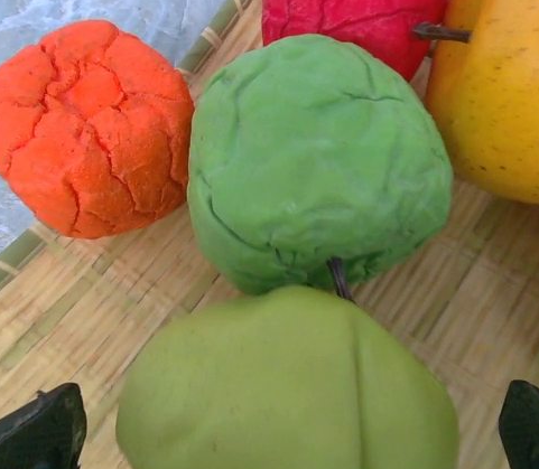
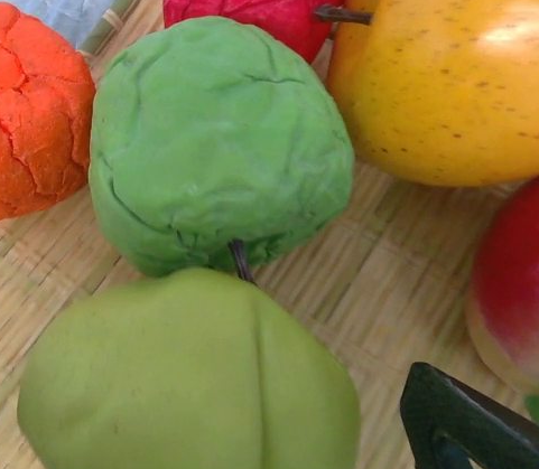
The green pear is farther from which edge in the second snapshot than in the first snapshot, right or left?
Right.
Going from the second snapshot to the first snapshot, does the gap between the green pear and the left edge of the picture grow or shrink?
Grow.
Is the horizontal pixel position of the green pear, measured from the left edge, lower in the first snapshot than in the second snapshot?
No.
